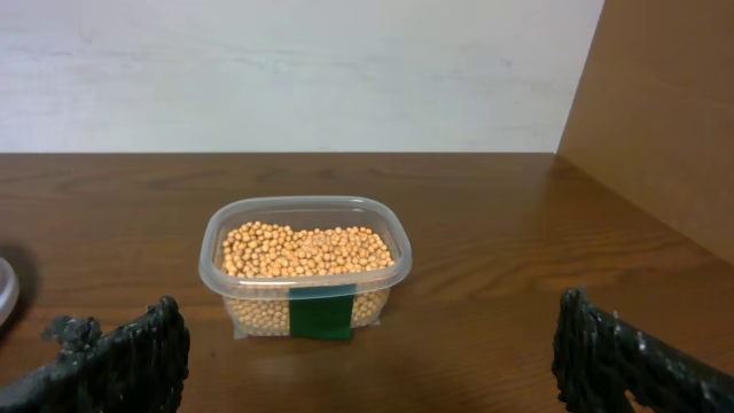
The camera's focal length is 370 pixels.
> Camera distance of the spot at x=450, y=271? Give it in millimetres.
379 mm
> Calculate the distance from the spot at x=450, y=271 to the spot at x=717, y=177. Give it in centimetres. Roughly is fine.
38 cm
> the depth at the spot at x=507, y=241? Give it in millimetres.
434 mm
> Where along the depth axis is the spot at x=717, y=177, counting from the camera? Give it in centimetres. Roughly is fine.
46 cm
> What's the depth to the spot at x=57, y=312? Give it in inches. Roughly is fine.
12 in
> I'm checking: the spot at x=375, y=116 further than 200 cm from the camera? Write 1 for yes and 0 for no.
0
